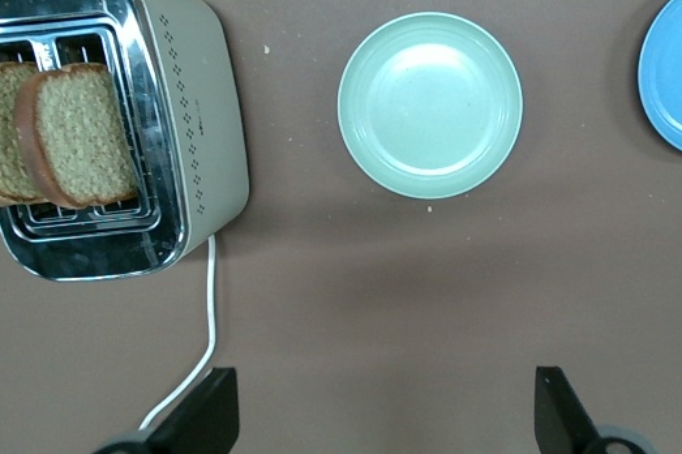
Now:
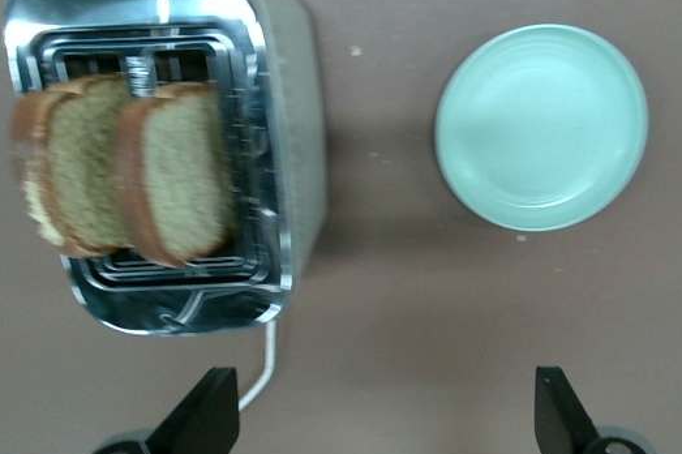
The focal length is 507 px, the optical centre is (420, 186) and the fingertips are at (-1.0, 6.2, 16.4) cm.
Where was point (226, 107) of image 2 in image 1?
[118, 80]
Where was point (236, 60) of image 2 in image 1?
[122, 41]
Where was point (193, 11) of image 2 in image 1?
[86, 4]
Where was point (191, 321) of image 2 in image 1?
[102, 265]
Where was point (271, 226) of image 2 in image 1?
[164, 180]
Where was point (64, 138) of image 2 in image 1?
out of view
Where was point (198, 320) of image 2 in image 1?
[108, 264]
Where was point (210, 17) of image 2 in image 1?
[100, 9]
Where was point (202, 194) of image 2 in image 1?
[102, 152]
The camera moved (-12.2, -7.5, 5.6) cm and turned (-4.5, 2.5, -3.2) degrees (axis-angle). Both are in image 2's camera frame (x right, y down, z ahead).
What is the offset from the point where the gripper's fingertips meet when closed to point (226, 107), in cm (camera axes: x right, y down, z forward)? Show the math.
Same point in image 1: (118, 80)
Lens distortion: small
Without the rotation = (118, 80) rotated by (4.5, -2.5, 3.2) degrees = (88, 16)
Disparity in x = 88 - 226 = -138 px
Pixels from centre = 88 - 420 = -332 px
Depth = (focal length × move right - pixels from centre × move ahead) / disparity = (507 × (-12.2) - (-332) × 5.6) / (-138) = (-6185.4 - (-1859.2)) / (-138) = -4326.2 / (-138) = 31.3 cm
Right of the camera = (x - centre x) × depth / focal length = (226 - 420) × 31.3 / 507 = -12.0 cm
Down from the camera = (y - centre y) × depth / focal length = (107 - 186) × 31.3 / 507 = -4.9 cm
Offset = (right, down, depth) - fingertips = (-12.0, -4.9, 31.3) - (-1.0, 6.2, 16.4) = (-11.0, -11.1, 14.9) cm
If I closed now, would that point be between the fingertips? no
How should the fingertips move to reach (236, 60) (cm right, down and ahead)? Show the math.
Same point in image 1: (122, 41)
Lens distortion: small
Without the rotation = (122, 41) rotated by (4.5, -2.5, 3.2) degrees = (93, -26)
Disparity in x = 93 - 236 = -143 px
Pixels from centre = 93 - 420 = -327 px
Depth = (focal length × move right - pixels from centre × move ahead) / disparity = (507 × (-12.2) - (-327) × 5.6) / (-143) = (-6185.4 - (-1831.2)) / (-143) = -4354.2 / (-143) = 30.4 cm
Right of the camera = (x - centre x) × depth / focal length = (236 - 420) × 30.4 / 507 = -11.0 cm
Down from the camera = (y - centre y) × depth / focal length = (60 - 186) × 30.4 / 507 = -7.6 cm
Offset = (right, down, depth) - fingertips = (-11.0, -7.6, 30.4) - (-1.0, 6.2, 16.4) = (-10.0, -13.8, 14.0) cm
If I closed now, would that point be between the fingertips? no
